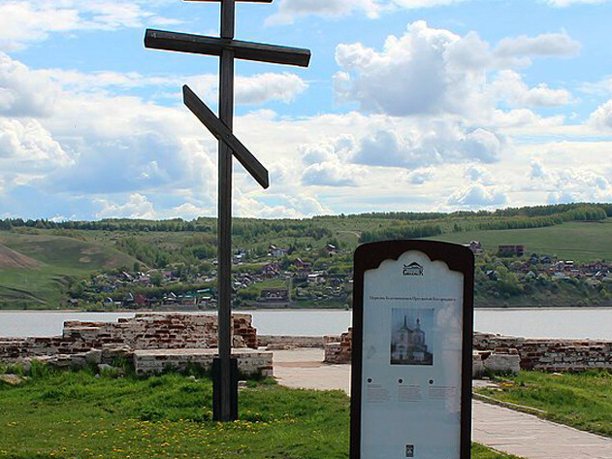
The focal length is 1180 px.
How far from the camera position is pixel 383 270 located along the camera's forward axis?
287 inches

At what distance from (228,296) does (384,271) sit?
7.24 meters

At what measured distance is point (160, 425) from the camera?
1407cm

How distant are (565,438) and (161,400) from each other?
224 inches

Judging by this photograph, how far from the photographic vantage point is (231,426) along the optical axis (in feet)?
45.7

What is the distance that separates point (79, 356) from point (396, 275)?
13.3 m

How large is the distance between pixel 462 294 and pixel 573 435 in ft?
20.0

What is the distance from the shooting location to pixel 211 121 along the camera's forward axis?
45.9 feet

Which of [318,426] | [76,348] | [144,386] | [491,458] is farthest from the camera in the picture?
[76,348]

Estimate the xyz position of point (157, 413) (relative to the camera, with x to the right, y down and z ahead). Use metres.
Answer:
(-1.88, 2.34, 14.92)

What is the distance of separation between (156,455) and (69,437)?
69.3 inches

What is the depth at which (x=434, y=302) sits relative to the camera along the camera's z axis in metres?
7.24

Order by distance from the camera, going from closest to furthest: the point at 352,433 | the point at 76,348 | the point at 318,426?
the point at 352,433 < the point at 318,426 < the point at 76,348

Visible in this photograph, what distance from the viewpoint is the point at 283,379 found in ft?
64.0

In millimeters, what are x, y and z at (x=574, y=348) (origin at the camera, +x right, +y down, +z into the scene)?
(5205, 2315, 23066)

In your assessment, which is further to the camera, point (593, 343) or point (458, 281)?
point (593, 343)

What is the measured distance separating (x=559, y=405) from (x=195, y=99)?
6365 millimetres

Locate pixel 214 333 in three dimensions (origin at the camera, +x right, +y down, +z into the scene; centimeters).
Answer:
(-184, 209, 2373)

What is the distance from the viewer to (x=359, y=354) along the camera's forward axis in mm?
7182

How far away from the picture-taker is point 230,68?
47.1 ft

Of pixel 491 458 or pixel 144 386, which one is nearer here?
pixel 491 458

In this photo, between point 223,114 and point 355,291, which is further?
point 223,114

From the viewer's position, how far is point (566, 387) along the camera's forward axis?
18168 mm
